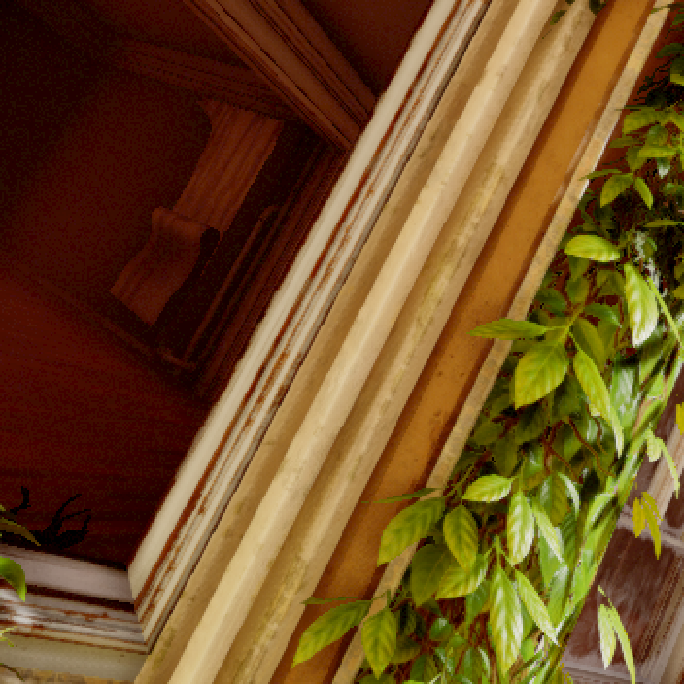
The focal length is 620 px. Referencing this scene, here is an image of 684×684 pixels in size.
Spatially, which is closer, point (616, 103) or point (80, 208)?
point (616, 103)

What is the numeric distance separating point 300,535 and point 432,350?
0.50 m

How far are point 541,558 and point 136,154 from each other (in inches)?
347

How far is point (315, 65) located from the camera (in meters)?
5.96

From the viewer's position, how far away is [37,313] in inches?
281

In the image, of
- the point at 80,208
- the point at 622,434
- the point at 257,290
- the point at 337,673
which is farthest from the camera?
the point at 80,208

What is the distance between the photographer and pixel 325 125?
646cm

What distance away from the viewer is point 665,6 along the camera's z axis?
128 cm

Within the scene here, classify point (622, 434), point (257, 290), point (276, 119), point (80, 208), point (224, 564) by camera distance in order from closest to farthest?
point (622, 434) < point (224, 564) < point (257, 290) < point (276, 119) < point (80, 208)

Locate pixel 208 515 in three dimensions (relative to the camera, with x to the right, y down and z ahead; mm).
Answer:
(-284, 374, 1494)

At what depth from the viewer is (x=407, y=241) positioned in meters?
1.39

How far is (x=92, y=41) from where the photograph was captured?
9.70 metres

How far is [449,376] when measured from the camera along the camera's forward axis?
138 centimetres

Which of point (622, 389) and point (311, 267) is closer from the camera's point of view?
point (622, 389)

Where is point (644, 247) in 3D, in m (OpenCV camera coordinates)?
(0.70, -0.22, 1.35)

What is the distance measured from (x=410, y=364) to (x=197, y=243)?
654 cm

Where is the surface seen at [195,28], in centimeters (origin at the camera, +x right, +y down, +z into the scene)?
(-184, -400, 768)

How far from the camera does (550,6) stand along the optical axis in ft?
4.54

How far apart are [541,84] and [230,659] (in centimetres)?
148

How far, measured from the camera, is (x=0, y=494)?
3095 mm

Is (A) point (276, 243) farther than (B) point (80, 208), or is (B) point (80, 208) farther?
(B) point (80, 208)

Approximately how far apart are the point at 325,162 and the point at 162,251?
8.05 ft

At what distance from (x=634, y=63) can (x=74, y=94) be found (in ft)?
34.4
